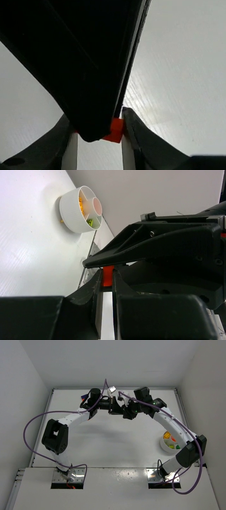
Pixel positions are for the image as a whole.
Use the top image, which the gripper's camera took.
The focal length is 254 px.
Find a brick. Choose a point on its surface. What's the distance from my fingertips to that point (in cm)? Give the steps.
Where the fingertips would meet: pixel (99, 112), depth ≈ 14.9 cm
Brick: pixel (117, 129), depth ≈ 12.3 cm
Forward = object depth - fingertip depth = 12.3 - 14.9 = -2.6 cm
Right of the fingertips ≈ 0.9 cm
Down from the fingertips ≈ 0.4 cm
Straight-line distance = √(forward² + right² + down²) = √((-2.6)² + 0.9² + 0.4²) = 2.8 cm
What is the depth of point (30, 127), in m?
0.384
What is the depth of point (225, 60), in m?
0.384
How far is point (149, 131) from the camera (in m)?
0.103
